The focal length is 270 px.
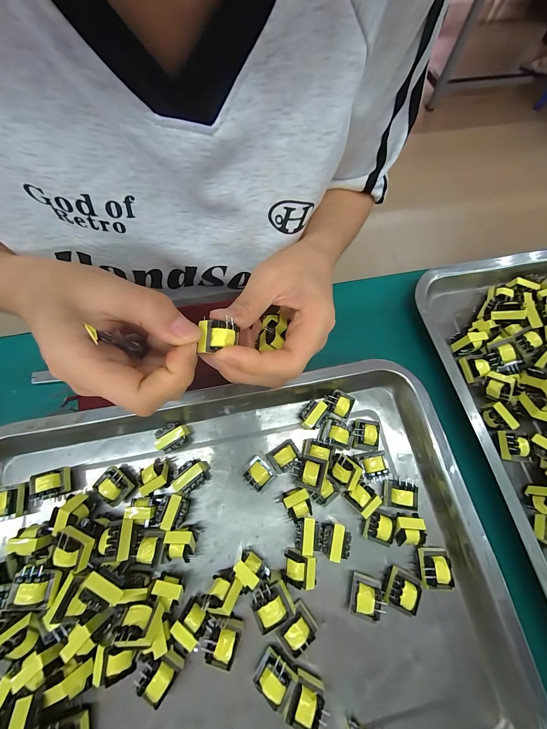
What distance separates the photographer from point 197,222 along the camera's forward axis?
0.771 feet

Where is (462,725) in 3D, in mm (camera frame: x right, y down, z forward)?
(129, 246, 186)

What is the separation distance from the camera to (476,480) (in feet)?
0.722

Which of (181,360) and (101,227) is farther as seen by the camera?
(101,227)

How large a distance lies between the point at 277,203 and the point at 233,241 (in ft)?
0.167

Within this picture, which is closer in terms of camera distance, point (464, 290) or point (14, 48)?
point (14, 48)

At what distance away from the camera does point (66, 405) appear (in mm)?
248

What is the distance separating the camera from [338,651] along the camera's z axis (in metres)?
0.194

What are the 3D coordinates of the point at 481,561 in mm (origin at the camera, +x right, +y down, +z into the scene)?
(152, 144, 200)

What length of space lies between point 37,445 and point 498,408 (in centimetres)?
40.3

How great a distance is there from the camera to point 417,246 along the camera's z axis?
2.265 m

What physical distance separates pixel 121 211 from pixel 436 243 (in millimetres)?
2571

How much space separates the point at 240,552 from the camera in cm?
21.6

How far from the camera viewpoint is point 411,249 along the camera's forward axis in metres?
2.308

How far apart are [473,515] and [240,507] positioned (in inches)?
7.12

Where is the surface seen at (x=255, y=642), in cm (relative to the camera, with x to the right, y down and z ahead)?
(-1.3, 20.1, 19.8)

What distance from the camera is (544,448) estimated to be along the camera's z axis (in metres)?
0.225

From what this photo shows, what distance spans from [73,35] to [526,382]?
1.259 feet

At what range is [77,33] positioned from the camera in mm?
134

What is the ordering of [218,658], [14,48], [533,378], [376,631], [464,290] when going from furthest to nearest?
[464,290] → [533,378] → [376,631] → [218,658] → [14,48]

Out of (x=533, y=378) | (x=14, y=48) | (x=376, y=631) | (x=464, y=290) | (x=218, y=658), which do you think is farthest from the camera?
(x=464, y=290)

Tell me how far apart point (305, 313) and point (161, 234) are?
14.4 centimetres
